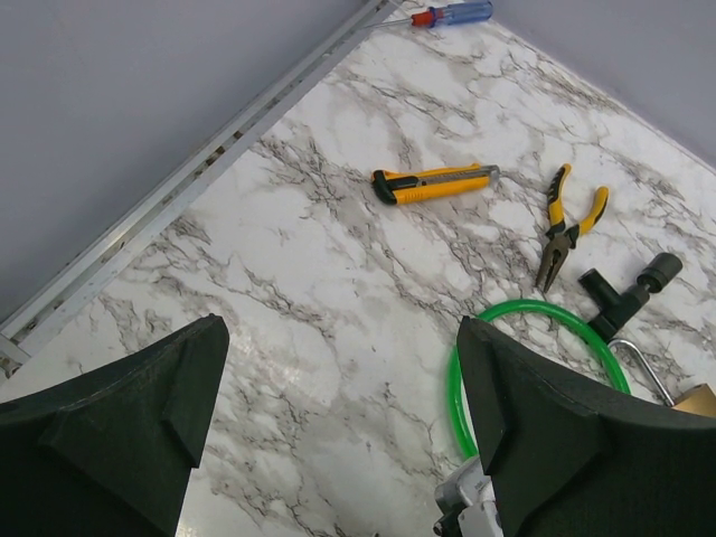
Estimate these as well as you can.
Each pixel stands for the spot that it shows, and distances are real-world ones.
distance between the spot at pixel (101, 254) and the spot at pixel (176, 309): 3.6 in.
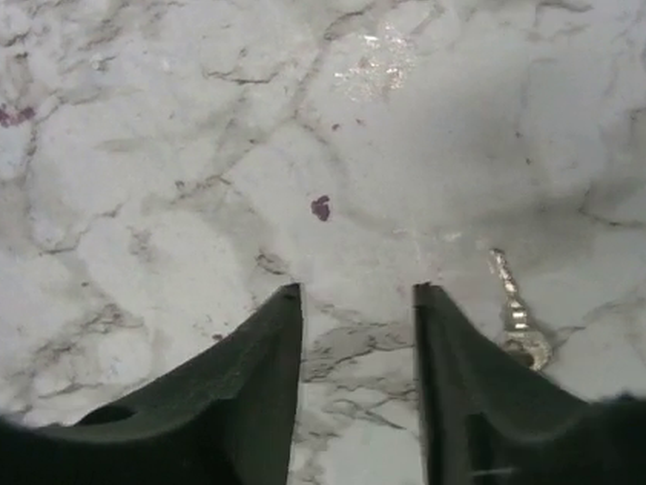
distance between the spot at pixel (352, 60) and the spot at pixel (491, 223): 2.8 in.
